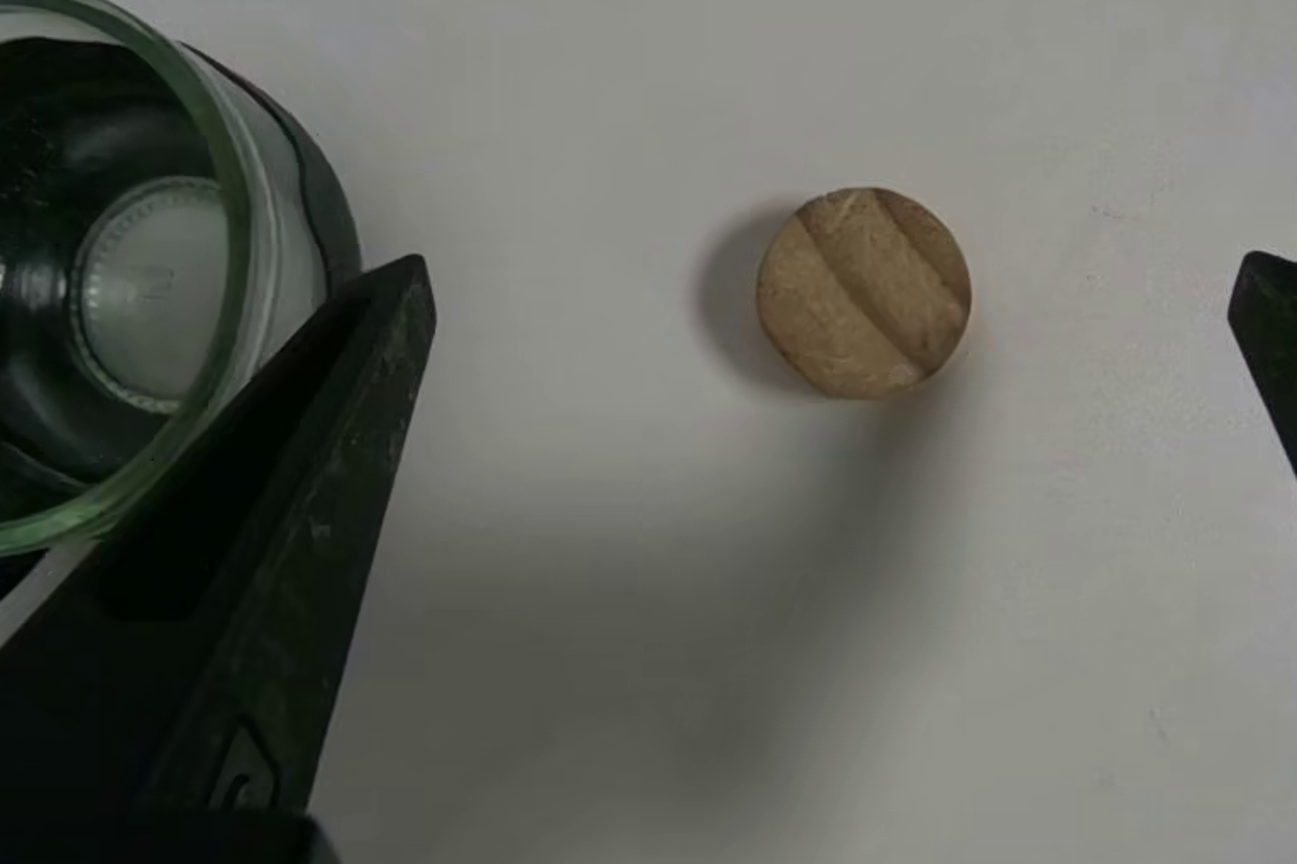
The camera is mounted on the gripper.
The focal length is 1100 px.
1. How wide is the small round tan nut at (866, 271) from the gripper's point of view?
Maybe 3 cm.
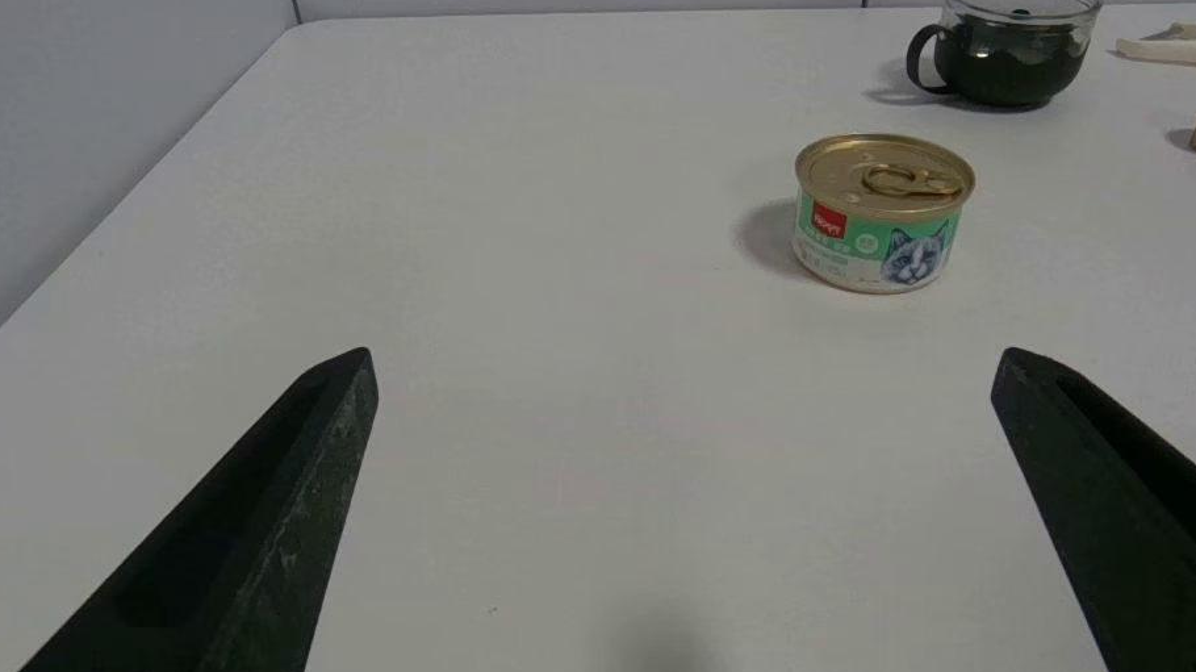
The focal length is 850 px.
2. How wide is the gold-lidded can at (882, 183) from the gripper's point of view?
Maybe 6 cm.
